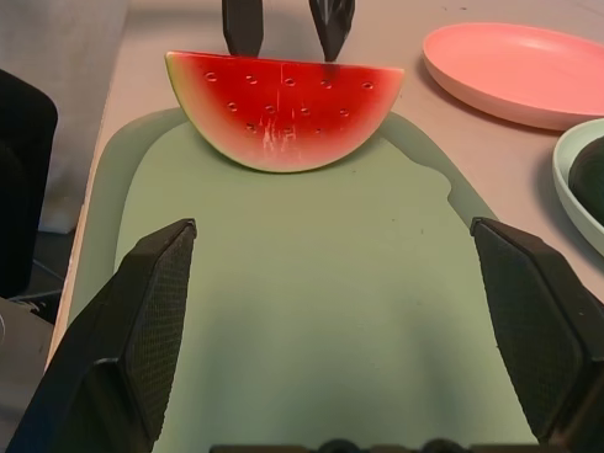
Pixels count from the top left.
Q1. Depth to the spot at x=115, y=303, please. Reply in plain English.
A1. The spot at x=115, y=303 is at a depth of 9.1 cm.

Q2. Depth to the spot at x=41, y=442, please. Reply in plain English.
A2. The spot at x=41, y=442 is at a depth of 6.7 cm.

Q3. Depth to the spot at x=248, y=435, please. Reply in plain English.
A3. The spot at x=248, y=435 is at a depth of 16.2 cm.

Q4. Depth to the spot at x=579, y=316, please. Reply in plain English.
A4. The spot at x=579, y=316 is at a depth of 8.7 cm.

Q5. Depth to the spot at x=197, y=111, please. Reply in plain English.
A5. The spot at x=197, y=111 is at a depth of 27.4 cm.

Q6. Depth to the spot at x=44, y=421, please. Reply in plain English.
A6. The spot at x=44, y=421 is at a depth of 6.9 cm.

